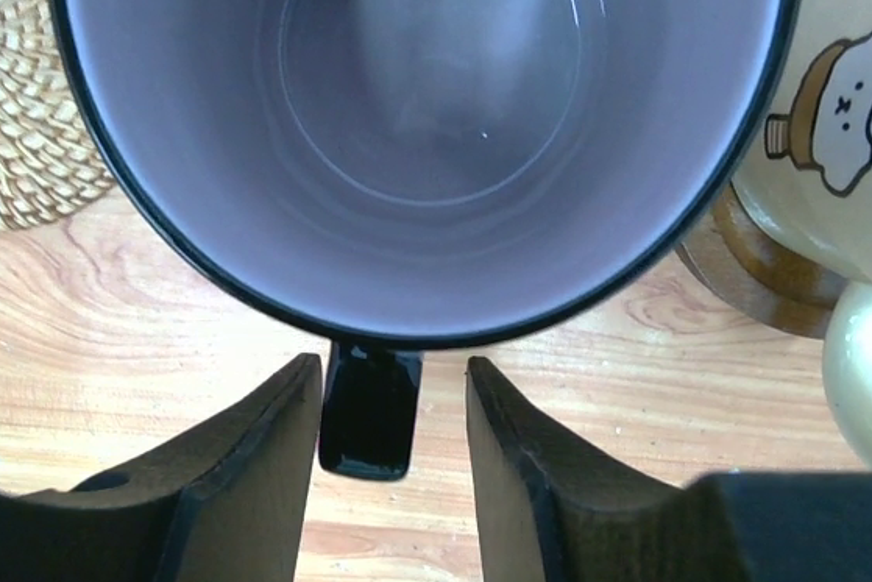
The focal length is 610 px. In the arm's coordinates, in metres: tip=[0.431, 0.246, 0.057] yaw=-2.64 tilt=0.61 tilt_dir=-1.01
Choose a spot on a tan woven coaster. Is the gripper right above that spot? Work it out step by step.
Tan woven coaster: at (11, 163)
Going straight down, the gripper lands at: (392, 372)
Error right in the picture ≈ -0.110 m
Error up in the picture ≈ 0.050 m
Picture right, in the arm's axes = (cos(yaw), sin(yaw)) = (cos(-2.64), sin(-2.64)) = (-0.877, -0.481)
Picture up, in the arm's axes = (-sin(yaw), cos(yaw)) = (0.481, -0.877)
Move = error right · picture right + error up · picture up = -0.110 · (-0.877, -0.481) + 0.050 · (0.481, -0.877) = (0.121, 0.009) m
New position = tip + move = (0.431, 0.246) + (0.121, 0.009) = (0.552, 0.255) m
Length of the move = √(0.121² + 0.009²) = 0.121 m
Lined up (within 0.02 m)? 0.121 ≥ 0.02, so no
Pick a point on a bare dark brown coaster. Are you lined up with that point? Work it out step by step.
Bare dark brown coaster: at (763, 280)
Going straight down, the gripper lands at: (392, 372)
Error right in the picture ≈ 0.100 m
Error up in the picture ≈ 0.019 m
Picture right, in the arm's axes = (cos(yaw), sin(yaw)) = (cos(-2.64), sin(-2.64)) = (-0.877, -0.481)
Picture up, in the arm's axes = (-sin(yaw), cos(yaw)) = (0.481, -0.877)
Move = error right · picture right + error up · picture up = 0.100 · (-0.877, -0.481) + 0.019 · (0.481, -0.877) = (-0.079, -0.065) m
New position = tip + move = (0.431, 0.246) + (-0.079, -0.065) = (0.352, 0.181) m
Length of the move = √((-0.079)² + (-0.065)²) = 0.102 m
Lined up (within 0.02 m)? 0.102 ≥ 0.02, so no
